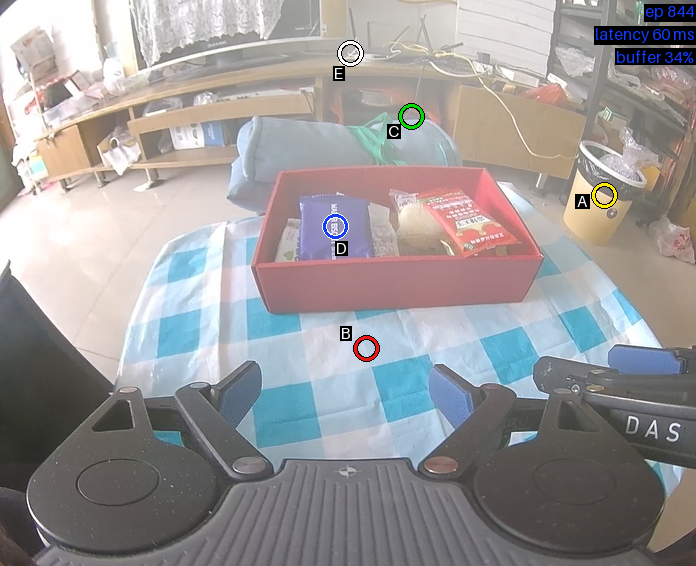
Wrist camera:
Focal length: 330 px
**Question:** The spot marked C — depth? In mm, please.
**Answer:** 889mm

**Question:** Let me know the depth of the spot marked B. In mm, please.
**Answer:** 306mm

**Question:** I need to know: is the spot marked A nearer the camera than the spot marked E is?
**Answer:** Yes

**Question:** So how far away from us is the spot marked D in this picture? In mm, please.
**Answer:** 323mm

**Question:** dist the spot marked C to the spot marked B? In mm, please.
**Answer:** 858mm

